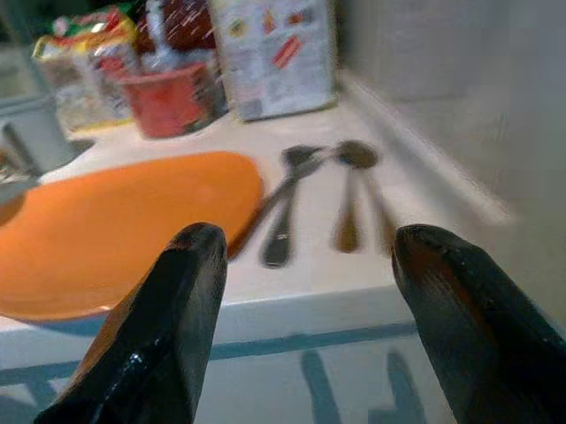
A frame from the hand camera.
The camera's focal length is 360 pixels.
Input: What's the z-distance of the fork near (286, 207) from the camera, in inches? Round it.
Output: Maybe 11 in.
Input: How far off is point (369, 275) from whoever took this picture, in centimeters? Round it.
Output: Close to 21 cm.
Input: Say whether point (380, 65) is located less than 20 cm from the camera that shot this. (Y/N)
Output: N
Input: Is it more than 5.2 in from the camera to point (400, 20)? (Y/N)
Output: Y
